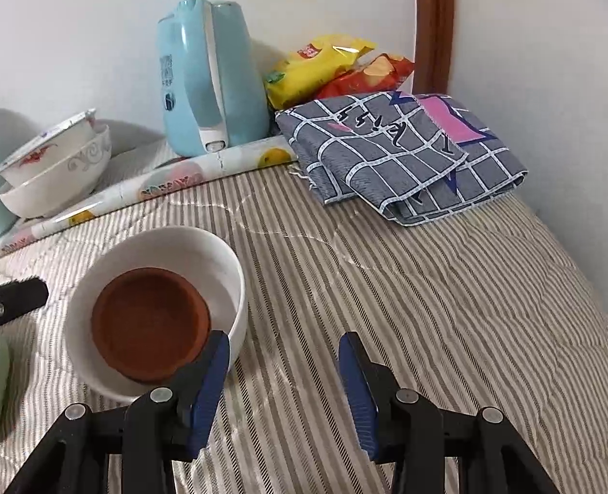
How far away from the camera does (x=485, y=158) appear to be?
30.4 cm

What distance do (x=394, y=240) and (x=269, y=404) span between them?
17.5 centimetres

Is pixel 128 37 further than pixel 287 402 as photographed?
Yes

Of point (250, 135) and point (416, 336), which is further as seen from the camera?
point (250, 135)

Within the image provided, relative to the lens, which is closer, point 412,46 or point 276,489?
point 276,489

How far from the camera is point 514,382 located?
16.2 cm

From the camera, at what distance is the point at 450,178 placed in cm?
30.2

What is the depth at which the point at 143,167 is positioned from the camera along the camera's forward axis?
1.233ft

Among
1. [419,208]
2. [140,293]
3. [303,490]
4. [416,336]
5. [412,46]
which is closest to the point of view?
[303,490]

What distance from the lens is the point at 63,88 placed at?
0.309 m

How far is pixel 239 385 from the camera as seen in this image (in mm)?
175

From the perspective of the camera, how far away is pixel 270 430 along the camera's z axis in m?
0.154

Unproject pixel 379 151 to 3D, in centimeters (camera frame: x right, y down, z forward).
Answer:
(7.5, -9.5, 27.7)

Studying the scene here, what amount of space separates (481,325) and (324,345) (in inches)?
5.00

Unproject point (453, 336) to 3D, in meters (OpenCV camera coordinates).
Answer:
(0.113, 0.065, 0.195)

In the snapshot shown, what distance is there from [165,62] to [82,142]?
0.148m

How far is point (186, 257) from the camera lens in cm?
19.5

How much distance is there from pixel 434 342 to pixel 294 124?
24.4 centimetres

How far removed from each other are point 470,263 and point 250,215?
0.702 feet

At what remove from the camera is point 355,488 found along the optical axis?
0.417 ft

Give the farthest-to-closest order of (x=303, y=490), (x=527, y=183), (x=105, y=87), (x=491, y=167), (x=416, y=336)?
(x=527, y=183), (x=105, y=87), (x=491, y=167), (x=416, y=336), (x=303, y=490)

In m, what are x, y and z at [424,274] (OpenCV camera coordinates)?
(0.101, 0.022, 0.235)

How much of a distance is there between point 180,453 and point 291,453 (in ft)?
0.368
